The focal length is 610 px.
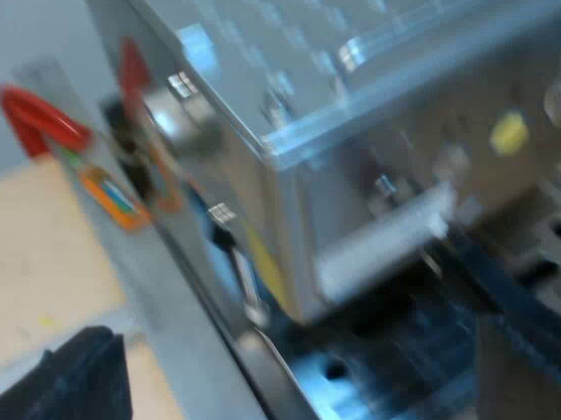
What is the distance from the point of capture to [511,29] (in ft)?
0.706

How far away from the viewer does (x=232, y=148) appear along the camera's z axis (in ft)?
0.727

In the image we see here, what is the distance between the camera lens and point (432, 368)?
425 millimetres

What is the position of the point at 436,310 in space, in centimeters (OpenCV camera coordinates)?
(11.7, 7.5, 45.4)

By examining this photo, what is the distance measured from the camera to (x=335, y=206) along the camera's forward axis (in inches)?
8.62

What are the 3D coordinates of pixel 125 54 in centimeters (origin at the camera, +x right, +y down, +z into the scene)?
(-8.5, -8.5, 34.1)

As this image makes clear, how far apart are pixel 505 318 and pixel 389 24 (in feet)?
0.464

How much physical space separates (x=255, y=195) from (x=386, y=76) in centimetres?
6.2

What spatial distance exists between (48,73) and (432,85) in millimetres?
572

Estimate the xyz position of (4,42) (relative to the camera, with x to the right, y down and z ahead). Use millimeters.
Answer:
(-462, -280, 1046)

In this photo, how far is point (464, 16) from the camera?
0.220 metres

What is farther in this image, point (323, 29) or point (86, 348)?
point (323, 29)

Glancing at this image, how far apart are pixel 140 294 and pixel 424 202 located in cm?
31.0

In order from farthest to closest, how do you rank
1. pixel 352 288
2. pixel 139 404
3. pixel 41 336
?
pixel 41 336, pixel 139 404, pixel 352 288

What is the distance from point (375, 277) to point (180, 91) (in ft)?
0.372

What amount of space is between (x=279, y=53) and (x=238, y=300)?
0.894 feet

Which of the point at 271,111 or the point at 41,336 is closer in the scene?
the point at 271,111

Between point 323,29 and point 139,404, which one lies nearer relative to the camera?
point 323,29

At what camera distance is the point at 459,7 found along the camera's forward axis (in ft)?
0.734

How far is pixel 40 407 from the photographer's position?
8.5cm

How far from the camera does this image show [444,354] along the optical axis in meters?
0.431

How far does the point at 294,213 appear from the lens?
21.0 centimetres

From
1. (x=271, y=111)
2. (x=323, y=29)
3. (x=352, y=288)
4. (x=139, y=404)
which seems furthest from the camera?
(x=139, y=404)
